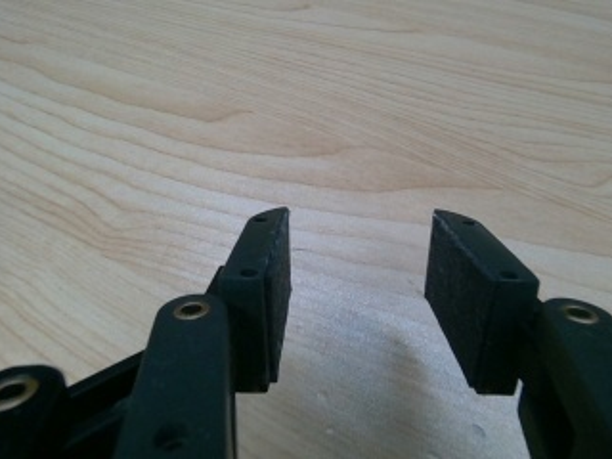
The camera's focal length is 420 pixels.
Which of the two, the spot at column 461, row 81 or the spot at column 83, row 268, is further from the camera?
The spot at column 461, row 81
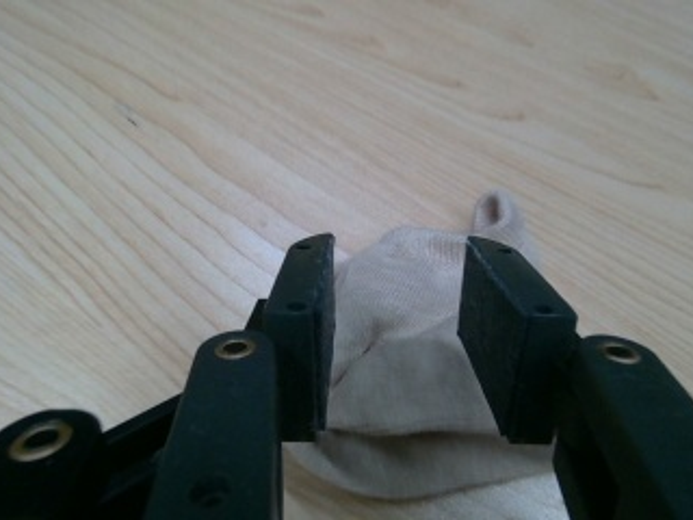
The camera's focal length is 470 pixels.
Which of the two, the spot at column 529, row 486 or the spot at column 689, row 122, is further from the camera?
The spot at column 689, row 122
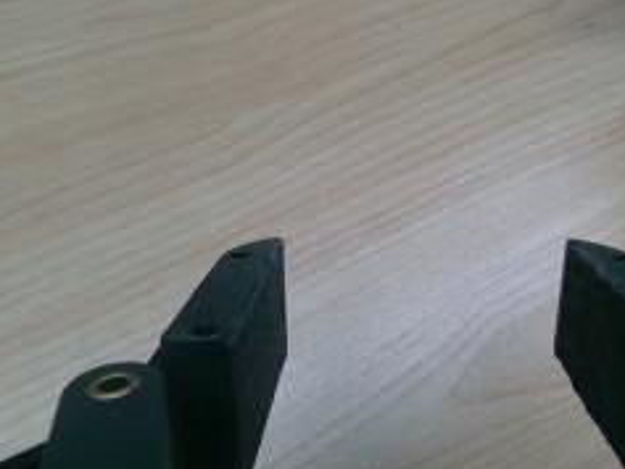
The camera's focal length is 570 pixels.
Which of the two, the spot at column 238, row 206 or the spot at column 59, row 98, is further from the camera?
The spot at column 59, row 98
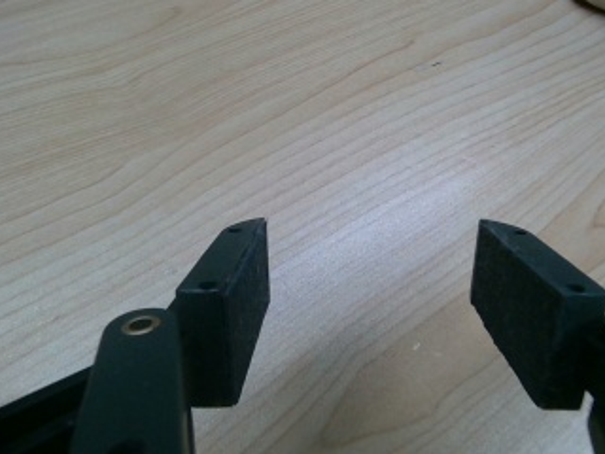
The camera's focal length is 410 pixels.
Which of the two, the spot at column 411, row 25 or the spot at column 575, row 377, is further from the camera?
The spot at column 411, row 25
